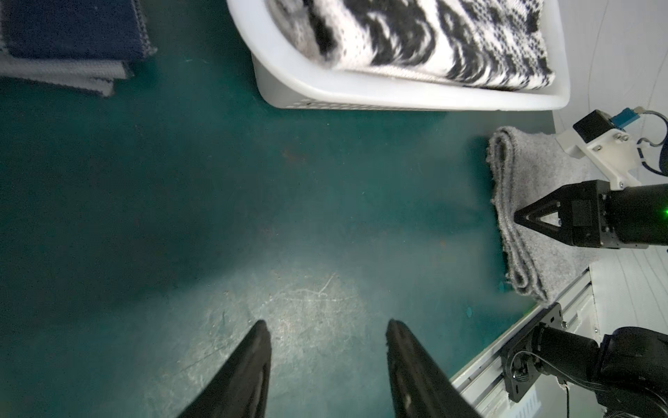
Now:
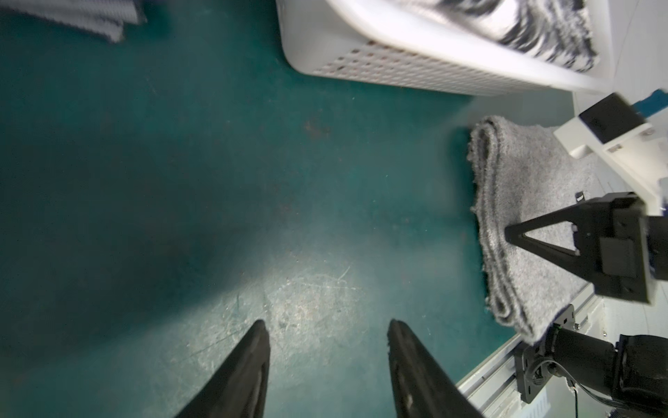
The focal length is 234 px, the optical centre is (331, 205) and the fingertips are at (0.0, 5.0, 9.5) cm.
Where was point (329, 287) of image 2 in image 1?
[310, 301]
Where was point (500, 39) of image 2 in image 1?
[444, 76]
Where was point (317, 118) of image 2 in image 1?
[293, 146]
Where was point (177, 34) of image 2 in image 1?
[162, 84]
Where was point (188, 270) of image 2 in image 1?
[175, 292]
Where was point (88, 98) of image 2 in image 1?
[83, 146]
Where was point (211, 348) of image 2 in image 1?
[200, 362]
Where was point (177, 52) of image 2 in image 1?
[162, 99]
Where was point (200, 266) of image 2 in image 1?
[188, 288]
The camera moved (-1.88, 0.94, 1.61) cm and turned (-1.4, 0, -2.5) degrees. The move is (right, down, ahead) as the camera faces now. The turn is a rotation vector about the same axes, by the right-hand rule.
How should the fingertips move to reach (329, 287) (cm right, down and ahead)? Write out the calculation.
In image 1: (310, 301)
Lens distortion: small
Without the rotation = (310, 301) rotated by (1.4, 0, 2.5) degrees = (306, 293)
Disparity in x = 306 − 329 = -23 px
Pixels from centre = 306 − 331 = -25 px
Depth = (focal length × move right − pixels from centre × move ahead) ÷ disparity = (234 × (-1.88) − (-25) × 1.61) ÷ (-23) = (-439.92 − (-40.25)) ÷ (-23) = -399.67 ÷ (-23) = 17.4 cm
Right of the camera ≈ -0.1 cm
Down from the camera ≈ 5.7 cm
From the fingertips = (right, down, depth) − fingertips = (-0.1, 5.7, 17.4) − (0.0, 5.0, 9.5) = (-0.1, 0.7, 7.9) cm
Would closing now pinch that exact spot? no
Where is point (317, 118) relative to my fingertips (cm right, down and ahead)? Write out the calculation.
In image 1: (293, 146)
Lens distortion: small
Without the rotation = (293, 146) rotated by (1.4, 0, 2.5) degrees = (296, 138)
Disparity in x = 296 − 317 = -21 px
Pixels from centre = 296 − 331 = -35 px
Depth = (focal length × move right − pixels from centre × move ahead) ÷ disparity = (234 × (-1.88) − (-35) × 1.61) ÷ (-21) = (-439.92 − (-56.35)) ÷ (-21) = -383.57 ÷ (-21) = 18.3 cm
Right of the camera ≈ -1.1 cm
Down from the camera ≈ -6.3 cm
From the fingertips = (right, down, depth) − fingertips = (-1.1, -6.3, 18.3) − (0.0, 5.0, 9.5) = (-1.1, -11.3, 8.8) cm
Would closing now pinch that exact spot? no
